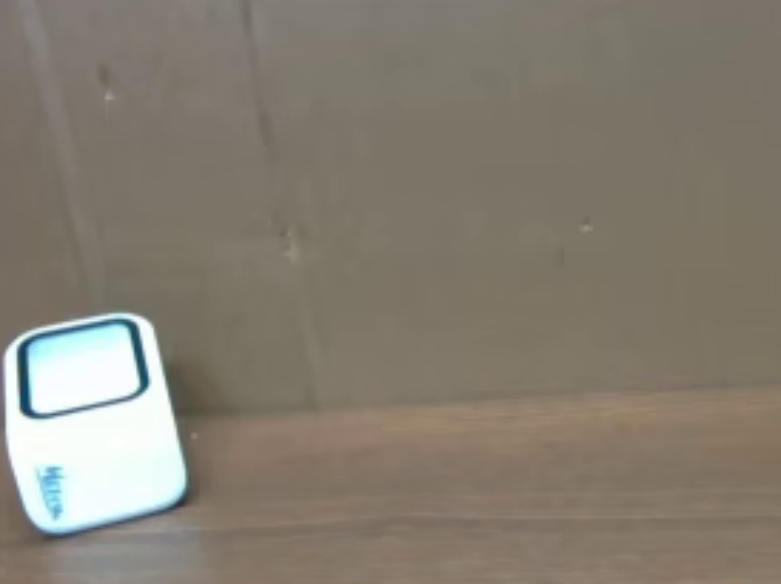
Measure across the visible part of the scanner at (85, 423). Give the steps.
Actual size ≈ 8.9 cm
Edge pixels: (7, 442), (171, 403)
Apparent size = √((171 − 7)² + (442 − 403)²) = 169 px
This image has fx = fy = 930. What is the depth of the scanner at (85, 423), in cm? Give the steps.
Distance from the camera = focal length × actual size / apparent size = 930 × 8.9 / 169 = 49.0 cm
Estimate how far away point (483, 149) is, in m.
0.574
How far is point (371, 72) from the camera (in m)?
0.560
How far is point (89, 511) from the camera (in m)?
0.522
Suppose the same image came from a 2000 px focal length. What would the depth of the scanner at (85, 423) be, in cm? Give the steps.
Distance from the camera = focal length × actual size / apparent size = 2000 × 8.9 / 169 = 105.3 cm
